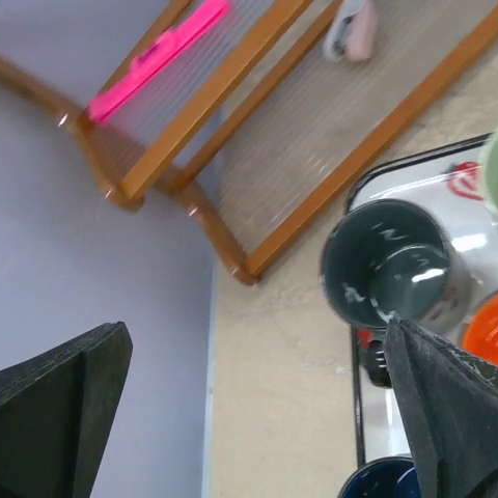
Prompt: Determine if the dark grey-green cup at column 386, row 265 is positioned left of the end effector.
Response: no

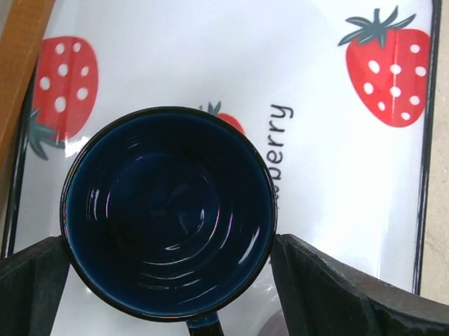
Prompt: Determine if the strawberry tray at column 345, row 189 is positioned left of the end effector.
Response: no

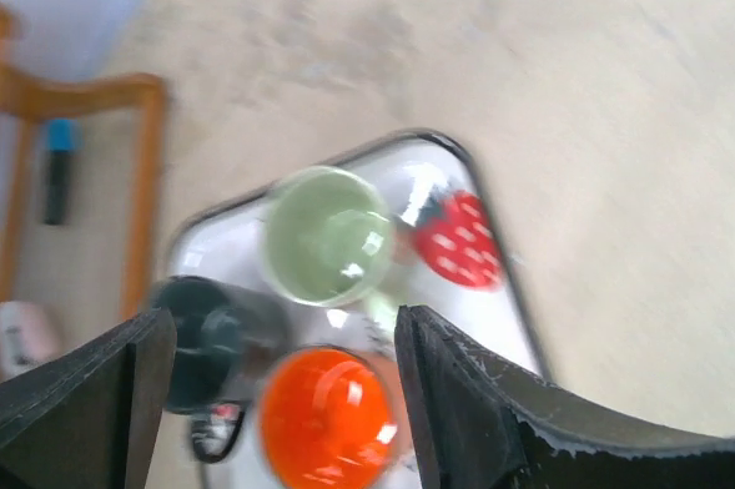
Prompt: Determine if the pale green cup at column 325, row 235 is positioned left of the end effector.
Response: no

